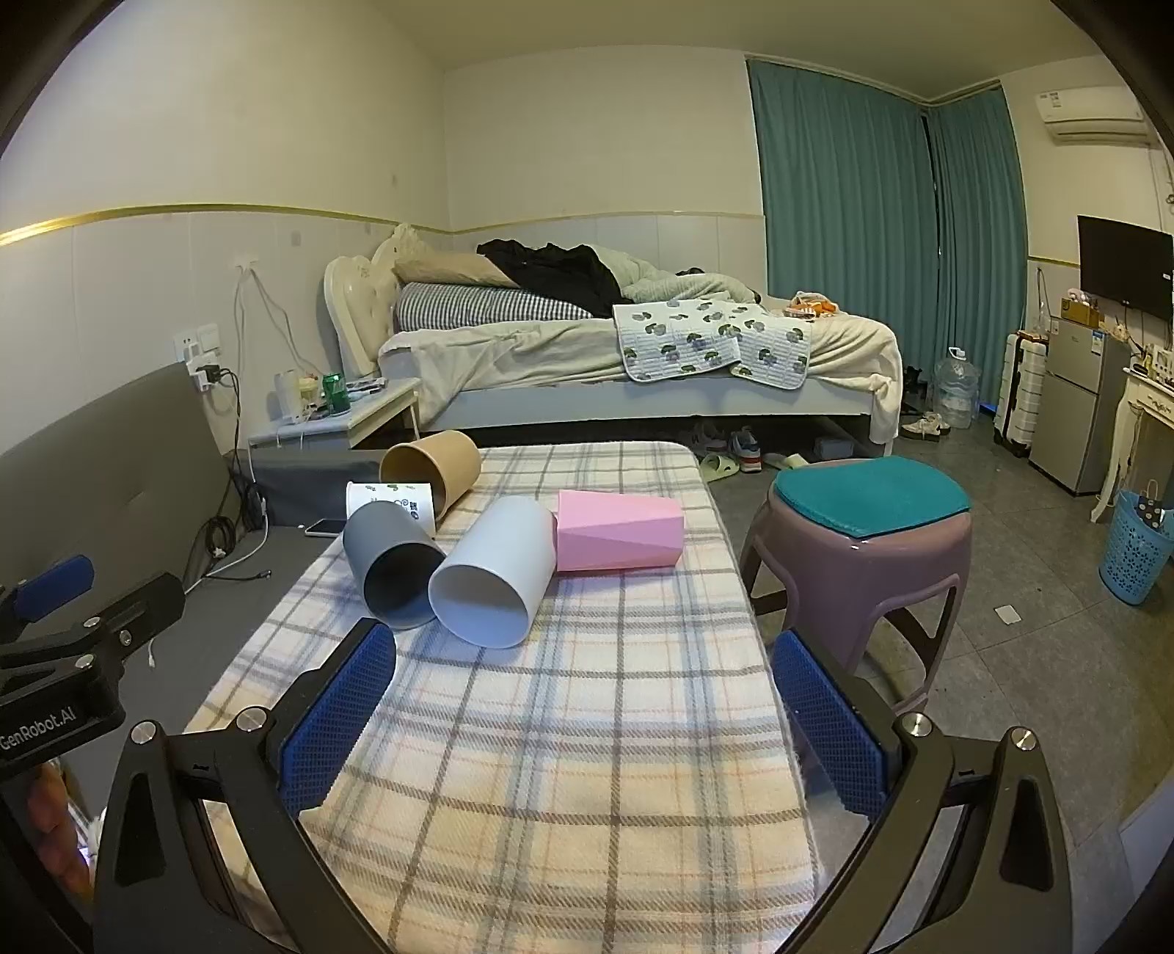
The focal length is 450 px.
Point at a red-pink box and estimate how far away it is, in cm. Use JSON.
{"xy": [605, 531], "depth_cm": 33.0}
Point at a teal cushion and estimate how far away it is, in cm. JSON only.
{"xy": [886, 494], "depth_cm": 51.3}
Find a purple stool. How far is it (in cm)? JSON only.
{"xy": [841, 581], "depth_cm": 45.3}
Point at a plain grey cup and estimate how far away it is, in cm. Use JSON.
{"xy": [373, 551], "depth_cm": 28.6}
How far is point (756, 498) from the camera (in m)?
1.477
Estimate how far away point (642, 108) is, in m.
2.187
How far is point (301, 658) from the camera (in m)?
0.274
